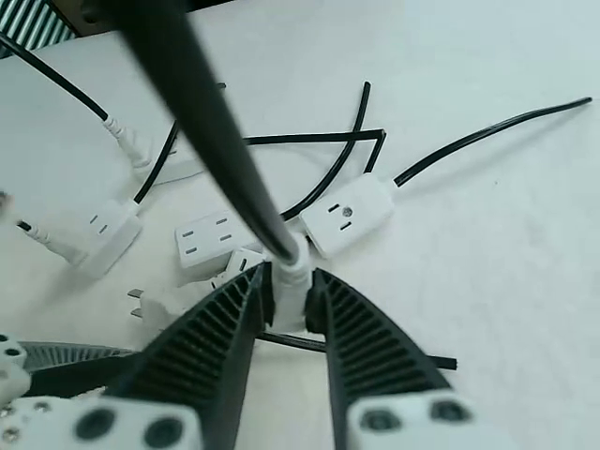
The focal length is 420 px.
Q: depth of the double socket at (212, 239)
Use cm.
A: 25.0 centimeters.
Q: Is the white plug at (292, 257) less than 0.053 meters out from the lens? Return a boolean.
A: False
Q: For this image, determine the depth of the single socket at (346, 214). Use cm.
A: 23.6 centimeters.
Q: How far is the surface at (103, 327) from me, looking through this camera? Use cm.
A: 27.1 centimeters.
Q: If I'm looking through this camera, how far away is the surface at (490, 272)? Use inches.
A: 8.7 inches.
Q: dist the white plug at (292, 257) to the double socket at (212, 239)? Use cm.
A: 14.4 centimeters.
